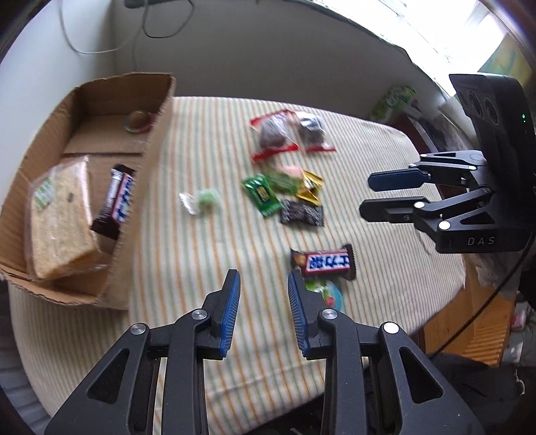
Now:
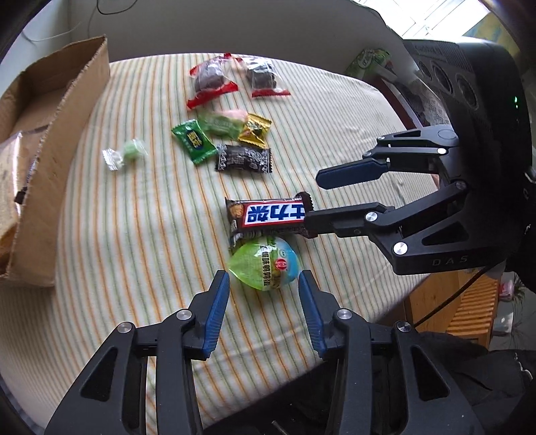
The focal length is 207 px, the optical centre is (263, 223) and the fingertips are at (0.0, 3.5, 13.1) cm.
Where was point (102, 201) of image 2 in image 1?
[182, 240]
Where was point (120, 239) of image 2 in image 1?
[201, 275]
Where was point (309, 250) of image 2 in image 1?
[348, 289]
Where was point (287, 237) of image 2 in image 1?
[334, 279]
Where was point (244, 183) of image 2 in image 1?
[302, 235]
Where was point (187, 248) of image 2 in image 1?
[259, 286]
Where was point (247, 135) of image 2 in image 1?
[304, 192]
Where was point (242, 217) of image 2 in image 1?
[305, 265]
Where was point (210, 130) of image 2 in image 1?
[274, 185]
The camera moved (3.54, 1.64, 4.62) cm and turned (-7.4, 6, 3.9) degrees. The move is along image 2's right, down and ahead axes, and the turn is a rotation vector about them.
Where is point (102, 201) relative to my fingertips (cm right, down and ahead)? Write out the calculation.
Same point in image 1: (182, 240)
Lens distortion: too large to triangulate
Depth ≈ 12.9 cm
Right of the camera ≈ -13.1 cm
Down from the camera ≈ -1.8 cm
Offset = (right, down, depth) - fingertips = (-13.1, -1.8, 12.9) - (0.0, 3.5, 13.1) = (-13.1, -5.3, -0.2) cm
Between the fingers? no
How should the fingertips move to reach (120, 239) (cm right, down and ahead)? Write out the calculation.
Same point in image 1: (201, 275)
Lens distortion: too large to triangulate
Depth ≈ 12.7 cm
Right of the camera ≈ -10.7 cm
Down from the camera ≈ 1.2 cm
Offset = (right, down, depth) - fingertips = (-10.7, 1.2, 12.7) - (0.0, 3.5, 13.1) = (-10.7, -2.3, -0.4) cm
Between the fingers? no
